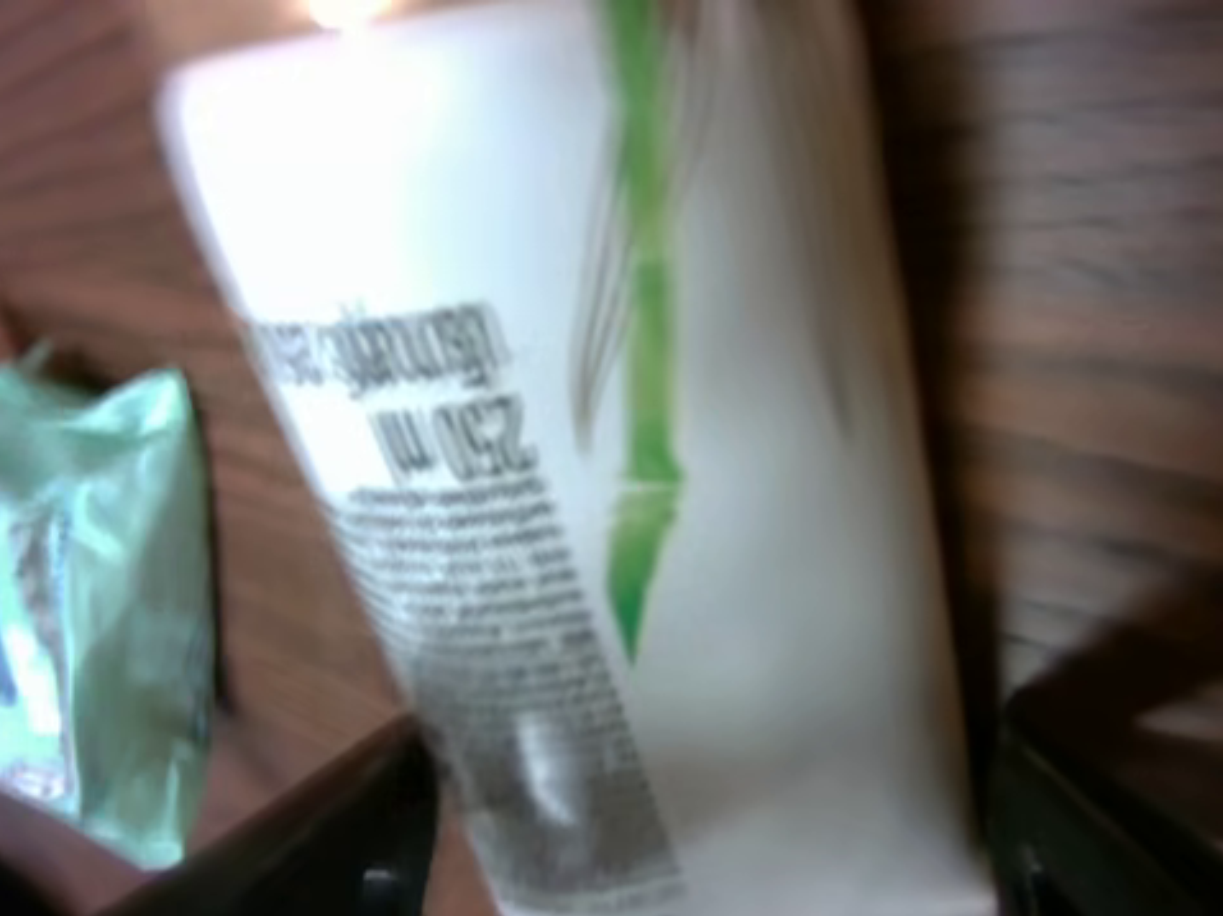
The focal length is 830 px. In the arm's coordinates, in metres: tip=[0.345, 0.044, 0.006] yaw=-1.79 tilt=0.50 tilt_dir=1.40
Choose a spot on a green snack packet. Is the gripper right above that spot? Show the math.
Green snack packet: pixel (57, 600)
Spot straight below the gripper: (777, 669)
Gap right in the image ≈ -0.142 m
Gap up in the image ≈ -0.022 m, after correcting for the viewing angle (in raw pixels, the point is above the landing spot)
Image right, in the arm's axes = (cos(yaw), sin(yaw)) = (cos(-1.79), sin(-1.79)) = (-0.217, -0.976)
Image up, in the arm's axes = (-sin(yaw), cos(yaw)) = (0.976, -0.217)
Move = gap right * image right + gap up * image up = -0.142 * (-0.217, -0.976) + (-0.022) * (0.976, -0.217) = (0.009, 0.143) m
New position = tip + move = (0.345, 0.044) + (0.009, 0.143) = (0.354, 0.187) m
Length of the move = sqrt(0.009^2 + 0.143^2) = 0.143 m
Lined up (within 0.02 m)? 0.143 >= 0.02, so no
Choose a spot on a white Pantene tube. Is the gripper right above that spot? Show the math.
White Pantene tube: pixel (533, 193)
Spot straight below the gripper: (777, 669)
Gap right in the image ≈ -0.006 m
Gap up in the image ≈ 0.064 m
Image right, in the arm's axes = (cos(yaw), sin(yaw)) = (cos(-1.79), sin(-1.79)) = (-0.217, -0.976)
Image up, in the arm's axes = (-sin(yaw), cos(yaw)) = (0.976, -0.217)
Move = gap right * image right + gap up * image up = -0.006 * (-0.217, -0.976) + 0.064 * (0.976, -0.217) = (0.064, -0.008) m
New position = tip + move = (0.345, 0.044) + (0.064, -0.008) = (0.409, 0.036) m
Length of the move = sqrt(0.064^2 + (-0.008)^2) = 0.064 m
Lined up (within 0.02 m)? 0.064 >= 0.02, so no
